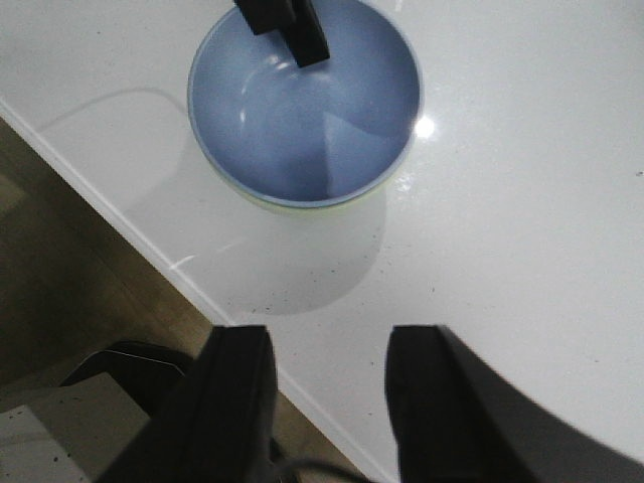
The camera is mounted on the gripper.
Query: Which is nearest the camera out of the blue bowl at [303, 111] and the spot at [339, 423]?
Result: the spot at [339, 423]
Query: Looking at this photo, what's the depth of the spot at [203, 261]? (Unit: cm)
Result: 32.9 cm
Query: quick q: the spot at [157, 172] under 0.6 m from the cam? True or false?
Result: true
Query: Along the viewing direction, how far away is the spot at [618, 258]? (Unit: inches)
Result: 12.9 in
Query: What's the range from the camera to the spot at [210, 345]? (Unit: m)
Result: 0.102 m
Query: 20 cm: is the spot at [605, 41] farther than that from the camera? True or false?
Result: true
